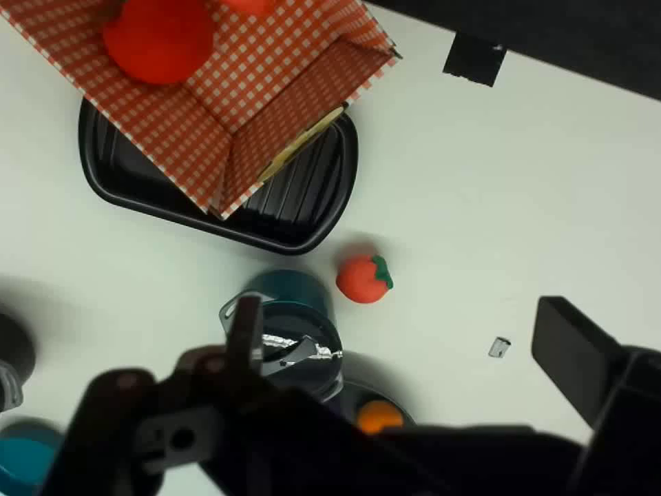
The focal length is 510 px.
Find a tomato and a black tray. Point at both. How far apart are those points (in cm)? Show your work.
Tomato: pixel (364, 279), depth ≈ 50.6 cm
Black tray: pixel (93, 165), depth ≈ 48.0 cm
Offset across the image ≈ 28.3 cm
Depth offset = 50.6 - 48.0 = 2.6 cm
Distance = √(offset across the image² + depth offset²) = √(28.3² + 2.6²) = 28.4 cm
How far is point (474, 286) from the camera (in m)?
0.56
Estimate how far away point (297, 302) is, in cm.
47.5
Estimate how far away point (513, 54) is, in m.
0.46
